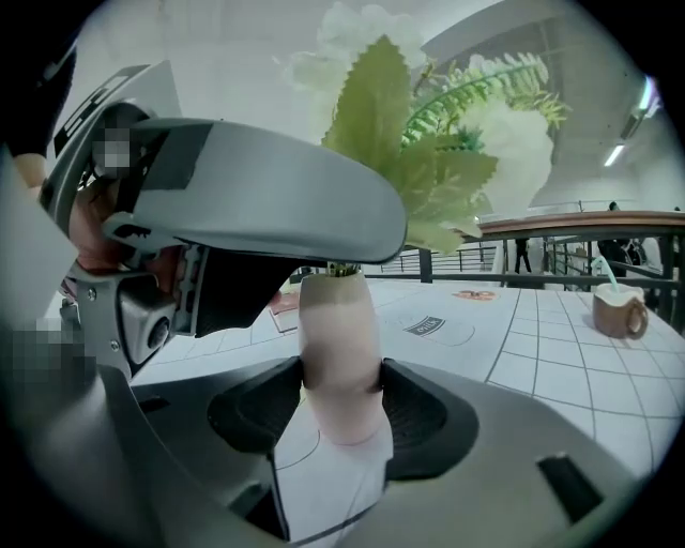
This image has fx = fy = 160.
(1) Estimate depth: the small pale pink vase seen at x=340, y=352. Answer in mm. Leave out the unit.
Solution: 68
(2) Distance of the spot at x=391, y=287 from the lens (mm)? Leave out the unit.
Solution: 673
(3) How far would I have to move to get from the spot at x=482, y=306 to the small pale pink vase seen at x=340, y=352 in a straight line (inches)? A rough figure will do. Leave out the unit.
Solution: 16
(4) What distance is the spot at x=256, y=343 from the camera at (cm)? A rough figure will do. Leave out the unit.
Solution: 28
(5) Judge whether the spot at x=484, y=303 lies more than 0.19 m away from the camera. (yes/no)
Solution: Yes
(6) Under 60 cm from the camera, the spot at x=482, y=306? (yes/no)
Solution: Yes
